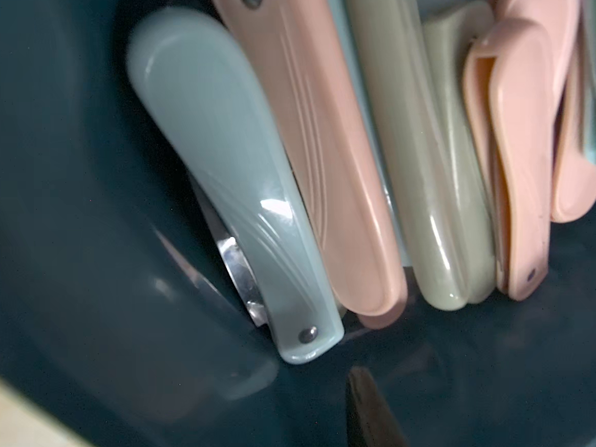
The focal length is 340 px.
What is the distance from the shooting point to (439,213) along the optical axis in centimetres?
9.6

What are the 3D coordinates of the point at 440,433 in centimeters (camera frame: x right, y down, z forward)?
(4.2, 5.8, 10.6)

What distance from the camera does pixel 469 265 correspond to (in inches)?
4.48

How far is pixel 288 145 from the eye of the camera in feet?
0.255

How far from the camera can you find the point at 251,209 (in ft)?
0.260

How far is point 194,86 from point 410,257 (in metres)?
0.075

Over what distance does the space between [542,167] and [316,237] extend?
7.4 centimetres

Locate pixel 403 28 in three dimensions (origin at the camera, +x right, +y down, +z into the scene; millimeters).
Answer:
(23, -40, 74)

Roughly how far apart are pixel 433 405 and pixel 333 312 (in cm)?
4.6

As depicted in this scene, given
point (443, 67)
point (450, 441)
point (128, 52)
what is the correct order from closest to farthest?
point (128, 52)
point (443, 67)
point (450, 441)

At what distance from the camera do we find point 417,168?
0.290ft

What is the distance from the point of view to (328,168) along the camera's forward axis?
7.9 cm

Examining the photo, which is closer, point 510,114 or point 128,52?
point 128,52

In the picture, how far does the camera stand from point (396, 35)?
0.242 feet

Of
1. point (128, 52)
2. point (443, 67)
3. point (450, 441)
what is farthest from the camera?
point (450, 441)

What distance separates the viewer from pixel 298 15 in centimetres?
6.4

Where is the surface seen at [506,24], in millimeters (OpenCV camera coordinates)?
(51, -45, 80)

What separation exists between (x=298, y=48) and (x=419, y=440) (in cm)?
10.6

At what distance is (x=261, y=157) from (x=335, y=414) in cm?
7.7

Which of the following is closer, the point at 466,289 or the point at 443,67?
the point at 443,67

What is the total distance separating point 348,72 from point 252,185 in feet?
0.102

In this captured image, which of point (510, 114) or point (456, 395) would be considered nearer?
point (510, 114)

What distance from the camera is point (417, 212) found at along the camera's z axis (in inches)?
3.71
